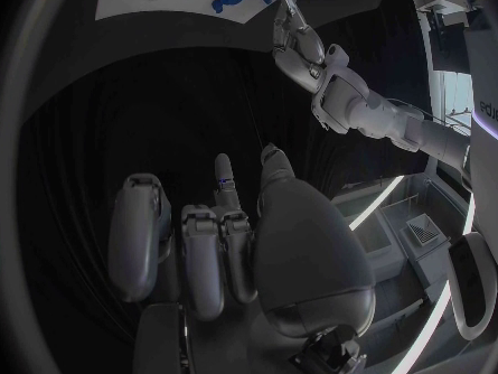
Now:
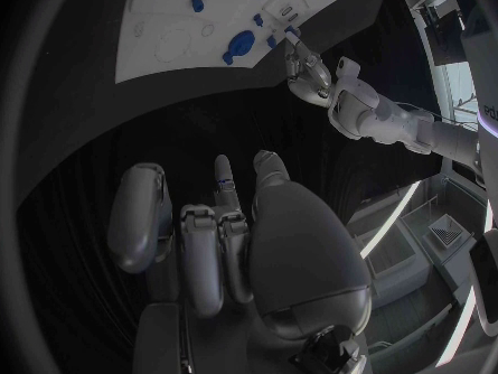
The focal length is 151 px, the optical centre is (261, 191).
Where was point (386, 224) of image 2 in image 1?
[365, 212]
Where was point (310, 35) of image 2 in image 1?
[308, 2]
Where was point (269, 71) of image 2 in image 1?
[261, 32]
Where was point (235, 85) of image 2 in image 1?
[224, 42]
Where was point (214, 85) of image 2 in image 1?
[201, 37]
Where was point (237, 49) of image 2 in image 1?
out of view
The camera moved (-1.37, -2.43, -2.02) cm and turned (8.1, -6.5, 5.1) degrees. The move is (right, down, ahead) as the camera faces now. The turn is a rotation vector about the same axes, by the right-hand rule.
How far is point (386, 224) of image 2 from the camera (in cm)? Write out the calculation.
In image 1: (365, 212)
Lens distortion: too large to triangulate
Depth ≈ 134.0 cm
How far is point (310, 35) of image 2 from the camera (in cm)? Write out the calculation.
In image 1: (308, 2)
Lens distortion: too large to triangulate
Depth ≈ 37.7 cm
